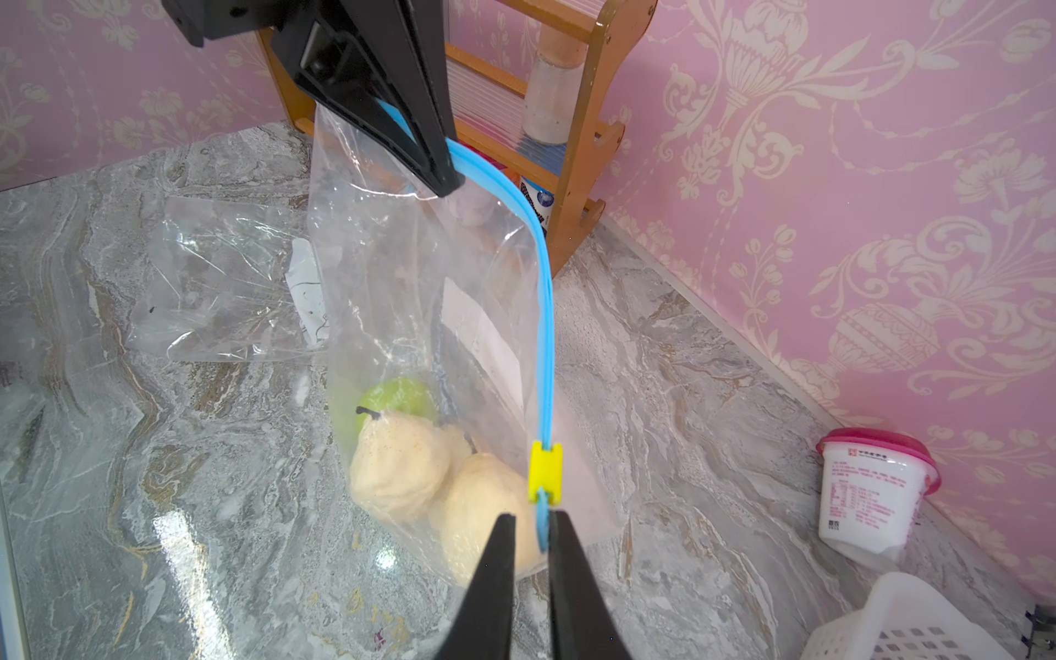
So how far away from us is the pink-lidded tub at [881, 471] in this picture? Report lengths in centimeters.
36.9 cm.
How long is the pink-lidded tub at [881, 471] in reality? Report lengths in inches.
I make the pink-lidded tub at [881, 471] about 4.9 in.
